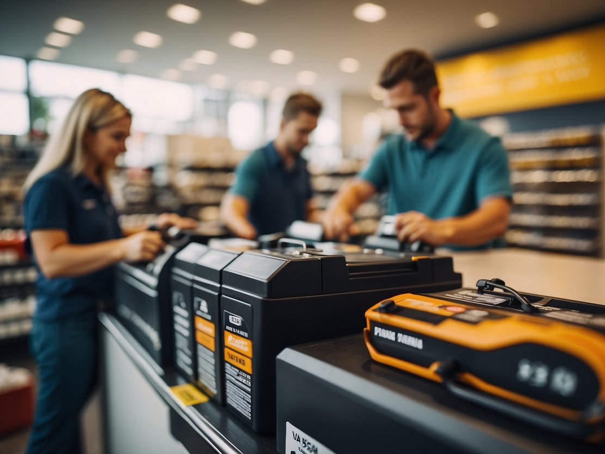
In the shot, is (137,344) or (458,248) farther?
(458,248)

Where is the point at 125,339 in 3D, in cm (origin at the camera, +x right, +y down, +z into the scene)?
(-59, 37, 149)

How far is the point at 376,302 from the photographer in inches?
34.6

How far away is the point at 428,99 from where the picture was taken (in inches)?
77.0

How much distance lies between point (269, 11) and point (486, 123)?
427 cm

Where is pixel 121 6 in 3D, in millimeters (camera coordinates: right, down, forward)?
(-2483, -3031, 6147)

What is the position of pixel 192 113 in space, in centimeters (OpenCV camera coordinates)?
(-275, -283, 1114)

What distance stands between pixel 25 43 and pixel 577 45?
900 cm

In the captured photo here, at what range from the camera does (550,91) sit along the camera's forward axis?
270 inches

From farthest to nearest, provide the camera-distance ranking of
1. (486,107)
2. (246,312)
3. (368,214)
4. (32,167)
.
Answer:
(368,214) > (486,107) > (32,167) > (246,312)

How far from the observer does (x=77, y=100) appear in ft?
5.66

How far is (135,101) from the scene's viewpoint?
33.1 feet

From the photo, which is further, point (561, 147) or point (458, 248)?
point (561, 147)

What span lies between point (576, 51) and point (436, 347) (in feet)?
25.3

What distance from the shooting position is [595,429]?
39 cm

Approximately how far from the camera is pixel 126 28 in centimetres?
703

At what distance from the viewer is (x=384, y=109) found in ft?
39.4

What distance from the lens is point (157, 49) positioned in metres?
8.08

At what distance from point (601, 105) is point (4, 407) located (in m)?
7.99

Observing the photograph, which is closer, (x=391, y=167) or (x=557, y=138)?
(x=391, y=167)

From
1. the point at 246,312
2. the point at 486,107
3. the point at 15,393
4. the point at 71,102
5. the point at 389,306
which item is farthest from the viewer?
the point at 486,107

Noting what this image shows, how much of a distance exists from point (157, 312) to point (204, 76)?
31.6 feet

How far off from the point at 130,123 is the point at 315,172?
9.02 m
